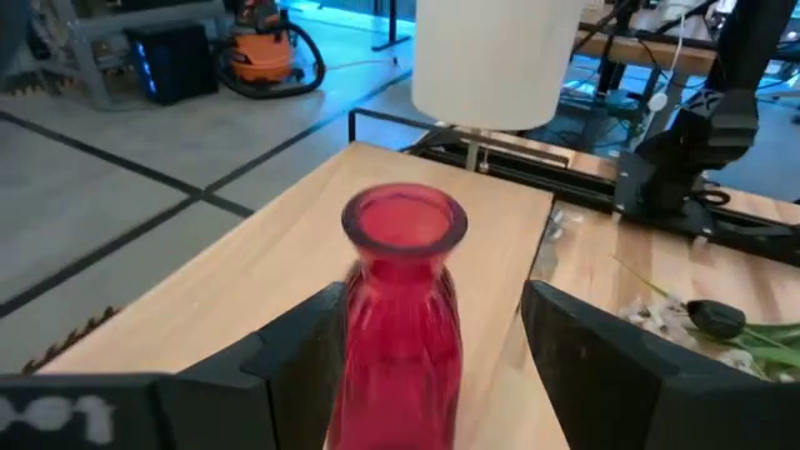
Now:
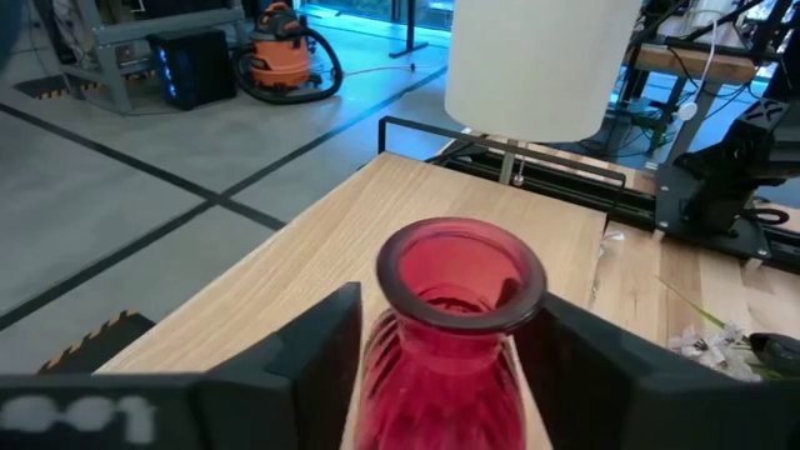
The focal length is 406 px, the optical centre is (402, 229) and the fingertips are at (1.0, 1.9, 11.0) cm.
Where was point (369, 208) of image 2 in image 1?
[338, 193]
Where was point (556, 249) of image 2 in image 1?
[507, 225]
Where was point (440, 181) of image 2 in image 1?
[408, 168]
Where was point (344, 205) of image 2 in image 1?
[314, 192]
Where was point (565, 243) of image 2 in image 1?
[516, 219]
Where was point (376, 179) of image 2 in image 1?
[346, 167]
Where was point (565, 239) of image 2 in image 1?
[517, 216]
